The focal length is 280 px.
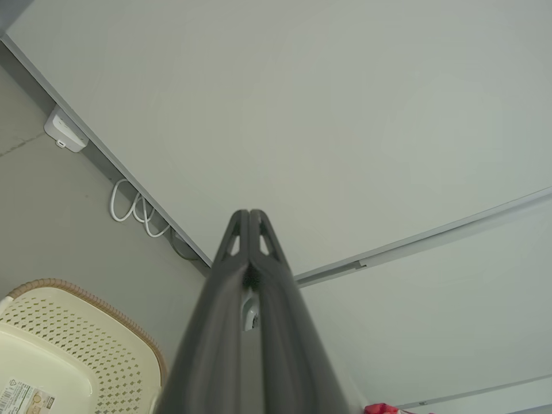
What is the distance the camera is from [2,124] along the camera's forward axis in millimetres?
510

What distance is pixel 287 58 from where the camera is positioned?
1.826 feet

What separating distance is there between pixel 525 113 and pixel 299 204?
54.8cm

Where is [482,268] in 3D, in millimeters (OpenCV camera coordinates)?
(654, 196, 928)

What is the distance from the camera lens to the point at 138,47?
1.735ft

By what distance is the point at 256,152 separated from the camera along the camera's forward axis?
67.5 centimetres

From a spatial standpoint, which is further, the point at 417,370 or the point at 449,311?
the point at 417,370

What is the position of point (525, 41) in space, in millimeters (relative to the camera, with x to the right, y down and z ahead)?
(487, -324, 545)

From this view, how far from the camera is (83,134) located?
656 millimetres

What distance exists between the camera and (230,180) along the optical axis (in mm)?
718

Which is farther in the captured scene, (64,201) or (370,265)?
(370,265)

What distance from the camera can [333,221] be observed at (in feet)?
2.65

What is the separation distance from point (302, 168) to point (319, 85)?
19.9 cm

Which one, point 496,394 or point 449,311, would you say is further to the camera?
point 496,394

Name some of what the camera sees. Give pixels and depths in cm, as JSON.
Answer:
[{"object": "basket", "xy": [61, 339], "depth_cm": 43.9}]

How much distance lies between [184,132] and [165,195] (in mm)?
195

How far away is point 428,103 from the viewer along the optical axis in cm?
61.9

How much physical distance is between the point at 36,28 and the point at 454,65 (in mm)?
841
